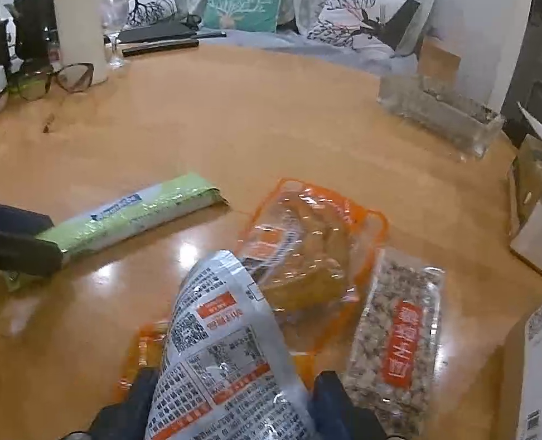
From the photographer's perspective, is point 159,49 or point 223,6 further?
point 223,6

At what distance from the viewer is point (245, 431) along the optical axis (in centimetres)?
8.4

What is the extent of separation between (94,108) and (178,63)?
211mm

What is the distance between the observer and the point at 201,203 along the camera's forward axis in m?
0.21

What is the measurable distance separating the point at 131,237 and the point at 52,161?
140mm

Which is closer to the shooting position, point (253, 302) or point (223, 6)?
point (253, 302)

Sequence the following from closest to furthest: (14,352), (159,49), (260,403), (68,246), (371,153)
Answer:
(260,403) → (14,352) → (68,246) → (371,153) → (159,49)

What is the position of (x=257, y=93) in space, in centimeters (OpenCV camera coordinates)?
(-1.2, -15.2, 39.2)

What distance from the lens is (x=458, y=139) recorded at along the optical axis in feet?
1.18

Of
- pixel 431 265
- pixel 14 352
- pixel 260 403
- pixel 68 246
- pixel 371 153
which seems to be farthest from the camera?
pixel 371 153

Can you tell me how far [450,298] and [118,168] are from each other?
24.3 cm

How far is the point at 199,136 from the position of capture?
0.29 metres

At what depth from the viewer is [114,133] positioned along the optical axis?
0.952 feet

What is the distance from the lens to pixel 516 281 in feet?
0.65

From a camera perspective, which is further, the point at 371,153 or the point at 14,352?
the point at 371,153

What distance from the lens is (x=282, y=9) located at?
1.42 metres

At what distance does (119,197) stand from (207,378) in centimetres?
16.1

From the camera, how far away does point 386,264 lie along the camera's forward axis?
17.4 cm

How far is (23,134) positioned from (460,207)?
0.43 meters

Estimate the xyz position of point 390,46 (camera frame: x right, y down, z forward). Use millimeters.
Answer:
(524, -769, 1293)

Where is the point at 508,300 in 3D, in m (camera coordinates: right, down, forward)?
(0.158, 0.042, 0.183)

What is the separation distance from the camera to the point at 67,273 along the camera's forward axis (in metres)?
0.16

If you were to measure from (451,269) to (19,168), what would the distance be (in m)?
0.34
